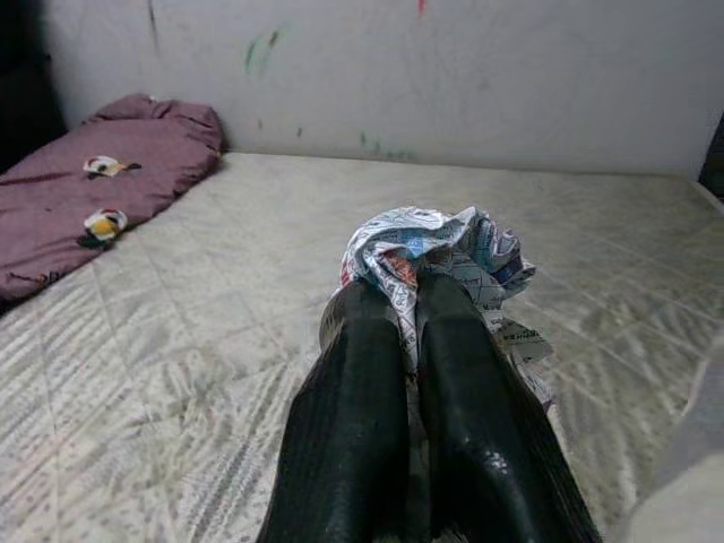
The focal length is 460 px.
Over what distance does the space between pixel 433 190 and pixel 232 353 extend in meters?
0.64

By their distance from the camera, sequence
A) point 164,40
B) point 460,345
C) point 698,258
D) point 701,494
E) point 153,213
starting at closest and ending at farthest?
point 460,345 < point 701,494 < point 698,258 < point 153,213 < point 164,40

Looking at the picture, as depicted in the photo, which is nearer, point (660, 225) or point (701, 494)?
point (701, 494)

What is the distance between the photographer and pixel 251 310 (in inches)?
28.83

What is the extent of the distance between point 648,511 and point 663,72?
3.305 feet

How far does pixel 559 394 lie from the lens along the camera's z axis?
0.58 metres

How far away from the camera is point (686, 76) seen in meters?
1.00

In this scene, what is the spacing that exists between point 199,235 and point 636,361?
2.615 feet

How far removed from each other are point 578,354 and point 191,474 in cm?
51.1

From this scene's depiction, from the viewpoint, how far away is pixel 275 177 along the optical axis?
1197mm

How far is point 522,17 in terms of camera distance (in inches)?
40.71

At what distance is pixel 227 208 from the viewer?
3.415 feet

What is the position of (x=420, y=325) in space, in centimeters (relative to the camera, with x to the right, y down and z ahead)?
(1.0, 0.9, 7.6)

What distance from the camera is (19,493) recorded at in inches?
19.11

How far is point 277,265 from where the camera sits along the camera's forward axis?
842 millimetres

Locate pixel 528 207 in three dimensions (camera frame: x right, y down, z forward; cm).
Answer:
(36.4, -13.3, 100.1)

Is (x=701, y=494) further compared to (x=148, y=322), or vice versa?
(x=148, y=322)

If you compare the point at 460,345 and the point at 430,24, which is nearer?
the point at 460,345

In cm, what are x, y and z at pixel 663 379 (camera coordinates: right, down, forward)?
(38.9, 14.3, 59.3)

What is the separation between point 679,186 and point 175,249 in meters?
1.13

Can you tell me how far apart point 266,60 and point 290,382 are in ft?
3.15

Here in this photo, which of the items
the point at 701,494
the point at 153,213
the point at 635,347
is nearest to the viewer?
the point at 701,494

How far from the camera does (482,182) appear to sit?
1124 mm
